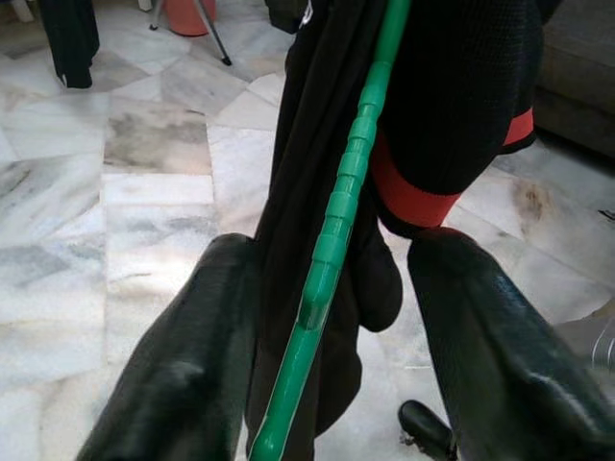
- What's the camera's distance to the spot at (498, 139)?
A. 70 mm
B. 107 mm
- B. 107 mm
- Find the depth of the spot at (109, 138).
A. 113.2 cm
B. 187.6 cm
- A. 113.2 cm
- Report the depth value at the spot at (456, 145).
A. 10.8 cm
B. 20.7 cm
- A. 10.8 cm
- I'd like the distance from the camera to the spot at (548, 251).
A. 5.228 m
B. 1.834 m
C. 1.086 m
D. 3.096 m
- C. 1.086 m
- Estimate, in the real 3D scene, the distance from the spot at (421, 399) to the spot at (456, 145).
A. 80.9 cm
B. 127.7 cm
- A. 80.9 cm
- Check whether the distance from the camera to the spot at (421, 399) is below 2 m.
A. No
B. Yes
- B. Yes
